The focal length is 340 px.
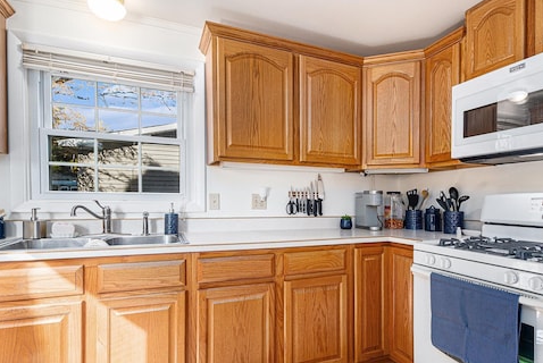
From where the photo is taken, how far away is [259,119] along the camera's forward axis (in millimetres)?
2294

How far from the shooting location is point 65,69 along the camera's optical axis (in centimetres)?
226

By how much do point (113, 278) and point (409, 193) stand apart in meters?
2.19

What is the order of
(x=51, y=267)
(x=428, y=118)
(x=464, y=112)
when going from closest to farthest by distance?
1. (x=51, y=267)
2. (x=464, y=112)
3. (x=428, y=118)

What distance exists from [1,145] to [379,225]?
8.12 feet

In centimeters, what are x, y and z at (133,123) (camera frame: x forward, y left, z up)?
(250, 93, 39)

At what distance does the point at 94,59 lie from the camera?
2322mm

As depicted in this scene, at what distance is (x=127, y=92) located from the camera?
249 cm

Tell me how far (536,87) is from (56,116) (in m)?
2.72

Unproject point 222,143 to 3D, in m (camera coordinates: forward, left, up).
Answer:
(2.20, 0.30, 0.23)

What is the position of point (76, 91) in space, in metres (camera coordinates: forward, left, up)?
(2.38, 1.23, 0.57)

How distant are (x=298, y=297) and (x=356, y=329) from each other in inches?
19.1

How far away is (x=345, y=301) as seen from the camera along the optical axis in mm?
2124

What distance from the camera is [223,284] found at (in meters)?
1.88

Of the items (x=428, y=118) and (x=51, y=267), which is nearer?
(x=51, y=267)

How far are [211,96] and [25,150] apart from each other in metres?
1.13

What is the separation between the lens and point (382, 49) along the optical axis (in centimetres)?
274

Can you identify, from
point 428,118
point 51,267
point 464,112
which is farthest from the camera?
point 428,118

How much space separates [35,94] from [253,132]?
1327mm

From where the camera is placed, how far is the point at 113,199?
2342 millimetres

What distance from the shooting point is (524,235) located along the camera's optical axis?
5.91 feet

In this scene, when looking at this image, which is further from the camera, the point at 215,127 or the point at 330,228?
the point at 330,228
